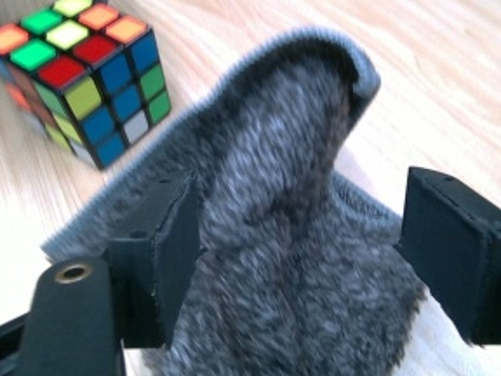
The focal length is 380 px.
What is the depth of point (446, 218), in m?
0.078
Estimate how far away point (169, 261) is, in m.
0.071
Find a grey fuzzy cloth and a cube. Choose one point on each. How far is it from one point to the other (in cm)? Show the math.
Grey fuzzy cloth: pixel (303, 298), depth ~ 15.5 cm
Cube: pixel (73, 58), depth ~ 16.4 cm
Offset in the image plane ~ 14.2 cm
Depth offset = 16.4 - 15.5 = 0.9 cm
Straight-line distance = sqrt(offset in the image plane**2 + depth offset**2) = sqrt(14.2**2 + 0.9**2) = 14.2 cm
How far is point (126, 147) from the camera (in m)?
0.203
